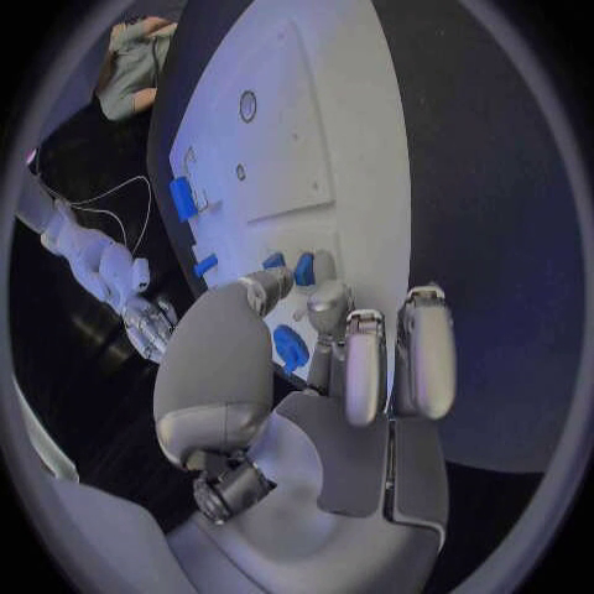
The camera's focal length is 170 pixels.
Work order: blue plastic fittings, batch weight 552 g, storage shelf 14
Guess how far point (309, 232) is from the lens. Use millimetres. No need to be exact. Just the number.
134

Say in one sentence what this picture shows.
A grey robotic hand reaches over a pale work surface with several small blue objects on it.

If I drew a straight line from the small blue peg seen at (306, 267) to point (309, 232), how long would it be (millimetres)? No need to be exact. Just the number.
24

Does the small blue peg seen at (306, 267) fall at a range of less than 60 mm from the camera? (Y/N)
N

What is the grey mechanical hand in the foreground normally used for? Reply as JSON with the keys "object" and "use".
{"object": "robotic hand", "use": "grasping and handling objects"}

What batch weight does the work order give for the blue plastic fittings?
The batch weight is 552 g.

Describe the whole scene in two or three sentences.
A fisheye view shows grey mechanical fingers over a light-coloured table holding a flat panel and some blue pieces. To the left, a pale robot arm with a hand is set against a dark floor, with a thin white cable near it. Part of a person in a greenish top is visible at the upper left.

